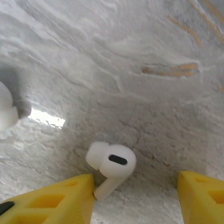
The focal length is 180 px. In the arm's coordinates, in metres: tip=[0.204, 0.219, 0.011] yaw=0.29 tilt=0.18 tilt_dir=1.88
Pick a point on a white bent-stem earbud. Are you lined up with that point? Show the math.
White bent-stem earbud: at (111, 164)
Where the gripper would land: (136, 181)
Offset right in the image ≈ -0.010 m
Offset up in the image ≈ 0.016 m
Image right, in the arm's axes = (cos(yaw), sin(yaw)) = (cos(0.29), sin(0.29)) = (0.958, 0.286)
Image up, in the arm's axes = (-sin(yaw), cos(yaw)) = (-0.286, 0.958)
Move = offset right · image right + offset up · image up = -0.010 · (0.958, 0.286) + 0.016 · (-0.286, 0.958) = (-0.014, 0.012) m
Goal = tip + move = (0.204, 0.219) + (-0.014, 0.012) = (0.190, 0.231) m
Length of the move = √((-0.014)² + 0.012²) = 0.018 m
Lined up (within 0.02 m)? 0.018 < 0.02, so yes
